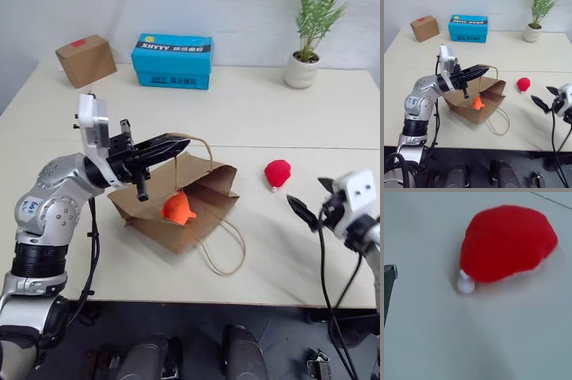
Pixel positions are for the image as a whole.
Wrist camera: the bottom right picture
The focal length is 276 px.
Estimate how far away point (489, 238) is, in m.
0.175
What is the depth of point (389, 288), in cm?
9.5
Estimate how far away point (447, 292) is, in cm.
19.0
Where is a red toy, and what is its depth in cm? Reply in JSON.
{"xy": [506, 242], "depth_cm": 17.4}
